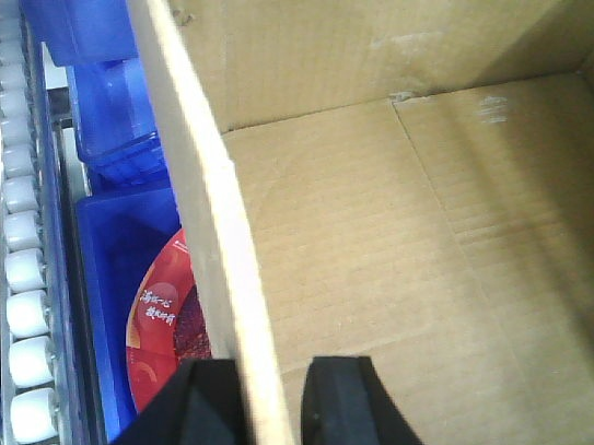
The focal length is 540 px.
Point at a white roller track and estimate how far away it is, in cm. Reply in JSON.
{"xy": [24, 318], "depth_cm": 40.1}
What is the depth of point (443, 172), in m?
0.34
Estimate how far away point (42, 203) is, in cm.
46.8
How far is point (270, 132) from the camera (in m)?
0.35
